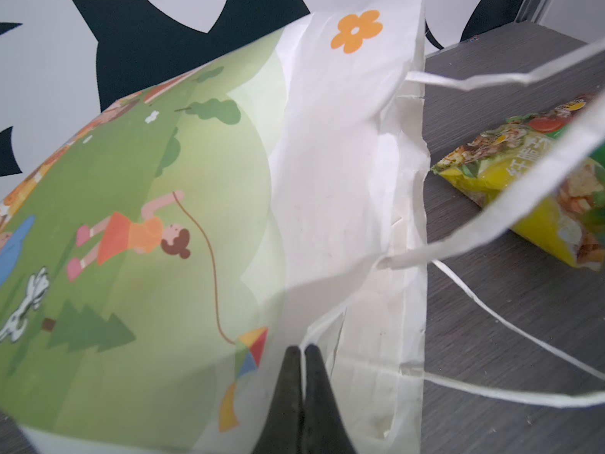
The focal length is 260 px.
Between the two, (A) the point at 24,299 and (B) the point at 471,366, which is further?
(B) the point at 471,366

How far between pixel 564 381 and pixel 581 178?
156mm

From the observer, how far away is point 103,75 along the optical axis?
0.292 m

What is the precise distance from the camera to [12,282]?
0.126 m

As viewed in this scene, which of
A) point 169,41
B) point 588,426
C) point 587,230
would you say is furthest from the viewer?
point 169,41

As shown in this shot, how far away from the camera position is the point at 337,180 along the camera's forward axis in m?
0.104

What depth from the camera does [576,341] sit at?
0.651 ft

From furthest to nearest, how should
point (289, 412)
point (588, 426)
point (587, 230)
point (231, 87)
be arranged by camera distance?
point (587, 230) > point (588, 426) > point (231, 87) > point (289, 412)

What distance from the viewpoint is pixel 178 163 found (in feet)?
0.394

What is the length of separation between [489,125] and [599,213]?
15.6 centimetres

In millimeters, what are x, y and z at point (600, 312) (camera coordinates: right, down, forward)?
(234, 63, 206)

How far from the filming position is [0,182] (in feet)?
1.051

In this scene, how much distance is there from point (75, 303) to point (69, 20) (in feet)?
1.006

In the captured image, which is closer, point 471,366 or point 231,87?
point 231,87

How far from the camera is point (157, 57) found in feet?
0.990

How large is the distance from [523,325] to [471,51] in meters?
0.422

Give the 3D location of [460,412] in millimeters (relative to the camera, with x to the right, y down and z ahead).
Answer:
(109, 120, 184)

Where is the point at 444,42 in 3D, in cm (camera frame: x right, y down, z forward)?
(25.9, -31.6, 45.9)

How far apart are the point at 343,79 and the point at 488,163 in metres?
0.188

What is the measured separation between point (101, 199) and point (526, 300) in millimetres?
306

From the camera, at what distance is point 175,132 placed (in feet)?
0.420

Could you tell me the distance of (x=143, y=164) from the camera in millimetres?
126

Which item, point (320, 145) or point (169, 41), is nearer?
point (320, 145)
